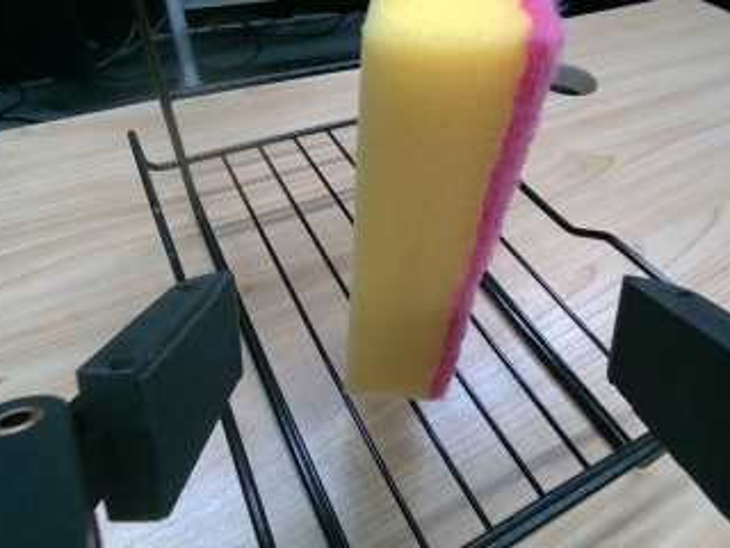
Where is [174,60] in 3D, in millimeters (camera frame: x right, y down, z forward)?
(-623, -699, 1630)

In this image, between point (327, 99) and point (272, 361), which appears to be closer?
point (272, 361)

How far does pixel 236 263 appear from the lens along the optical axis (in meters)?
0.232

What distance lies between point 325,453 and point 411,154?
124mm

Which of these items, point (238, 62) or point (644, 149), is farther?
point (238, 62)

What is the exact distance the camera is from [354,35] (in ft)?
6.115

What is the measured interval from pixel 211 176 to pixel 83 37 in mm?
1221

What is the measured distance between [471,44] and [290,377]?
5.87 inches

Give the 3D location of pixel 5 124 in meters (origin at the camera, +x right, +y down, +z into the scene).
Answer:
(-0.989, -0.412, 1.378)

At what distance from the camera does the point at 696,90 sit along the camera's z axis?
0.363 metres

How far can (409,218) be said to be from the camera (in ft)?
0.321

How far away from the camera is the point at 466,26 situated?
7.3cm

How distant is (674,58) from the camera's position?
396 millimetres

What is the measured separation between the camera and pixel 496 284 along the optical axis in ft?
0.746

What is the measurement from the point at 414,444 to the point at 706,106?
13.20 inches

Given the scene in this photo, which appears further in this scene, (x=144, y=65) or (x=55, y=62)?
(x=144, y=65)

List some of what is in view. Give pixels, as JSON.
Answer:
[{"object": "black wire rack", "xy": [274, 382]}]

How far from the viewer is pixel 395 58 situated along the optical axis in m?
0.075
